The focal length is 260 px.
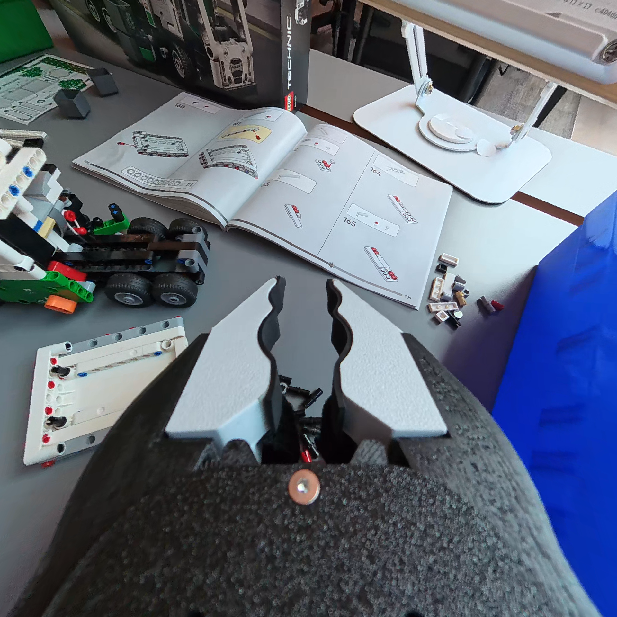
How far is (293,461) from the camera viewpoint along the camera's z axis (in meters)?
0.159

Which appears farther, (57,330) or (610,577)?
(57,330)

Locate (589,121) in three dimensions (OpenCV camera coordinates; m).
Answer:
(2.071, -1.373, 1.905)

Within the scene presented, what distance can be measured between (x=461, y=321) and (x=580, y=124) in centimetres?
282.0

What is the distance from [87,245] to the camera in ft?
0.641

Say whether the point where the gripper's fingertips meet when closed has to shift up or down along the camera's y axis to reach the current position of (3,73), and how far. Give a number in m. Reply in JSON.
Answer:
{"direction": "up", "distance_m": 0.302}

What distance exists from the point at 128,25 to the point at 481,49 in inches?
16.02

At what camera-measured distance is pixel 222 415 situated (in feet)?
0.218

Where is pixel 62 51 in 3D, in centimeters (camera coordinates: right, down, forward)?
(-36.7, -38.4, 38.7)

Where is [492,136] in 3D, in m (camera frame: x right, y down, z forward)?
(0.241, -0.226, 0.340)

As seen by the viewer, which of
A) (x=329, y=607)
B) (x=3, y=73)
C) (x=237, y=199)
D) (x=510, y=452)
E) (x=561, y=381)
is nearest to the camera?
(x=329, y=607)

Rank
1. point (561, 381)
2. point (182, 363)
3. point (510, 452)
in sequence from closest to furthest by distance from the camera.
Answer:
1. point (510, 452)
2. point (182, 363)
3. point (561, 381)

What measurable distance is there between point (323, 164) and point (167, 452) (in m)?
0.286

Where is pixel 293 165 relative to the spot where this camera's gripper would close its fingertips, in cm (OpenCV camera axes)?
(-1.5, -13.4, 11.6)

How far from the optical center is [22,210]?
14.6cm

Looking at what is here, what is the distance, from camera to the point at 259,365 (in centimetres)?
8.1

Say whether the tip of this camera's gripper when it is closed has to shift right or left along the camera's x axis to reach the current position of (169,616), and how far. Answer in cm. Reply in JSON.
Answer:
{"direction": "left", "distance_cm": 1.9}

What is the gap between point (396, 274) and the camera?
0.235 m

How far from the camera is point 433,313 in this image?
0.220m

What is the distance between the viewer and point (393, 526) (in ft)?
0.146

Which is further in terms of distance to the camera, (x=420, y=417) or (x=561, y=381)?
(x=561, y=381)

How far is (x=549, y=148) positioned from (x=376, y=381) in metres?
0.467

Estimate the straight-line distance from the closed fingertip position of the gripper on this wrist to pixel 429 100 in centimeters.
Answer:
39.9

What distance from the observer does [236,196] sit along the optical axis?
0.249 metres

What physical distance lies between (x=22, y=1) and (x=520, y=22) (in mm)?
592

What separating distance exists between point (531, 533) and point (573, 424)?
101 mm

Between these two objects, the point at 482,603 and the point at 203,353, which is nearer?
the point at 482,603
